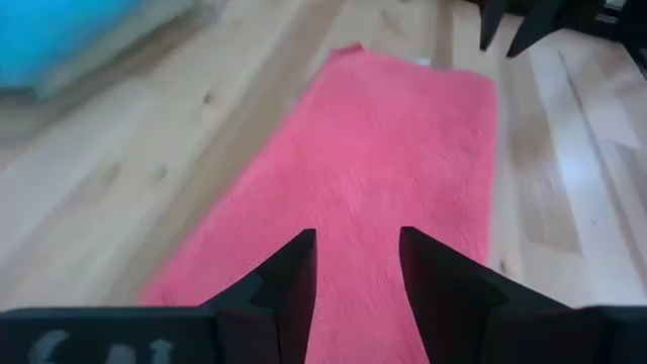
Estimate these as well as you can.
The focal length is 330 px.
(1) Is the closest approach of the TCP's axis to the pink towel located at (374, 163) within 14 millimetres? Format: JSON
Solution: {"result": false}
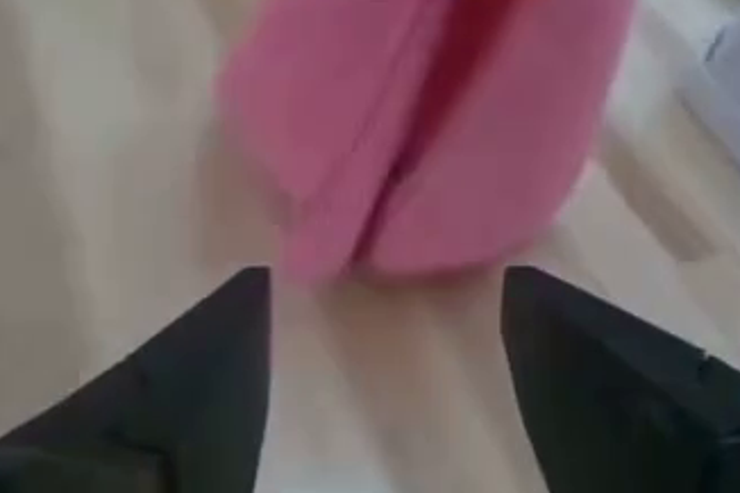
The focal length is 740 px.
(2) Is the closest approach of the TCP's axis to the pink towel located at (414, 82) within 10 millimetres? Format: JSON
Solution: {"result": false}
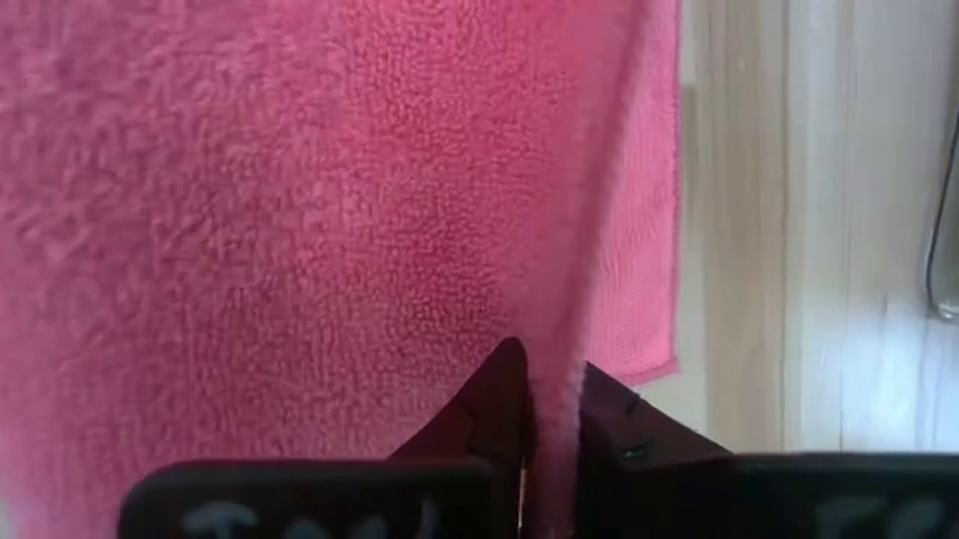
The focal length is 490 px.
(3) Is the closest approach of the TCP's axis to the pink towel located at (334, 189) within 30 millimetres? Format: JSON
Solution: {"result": false}
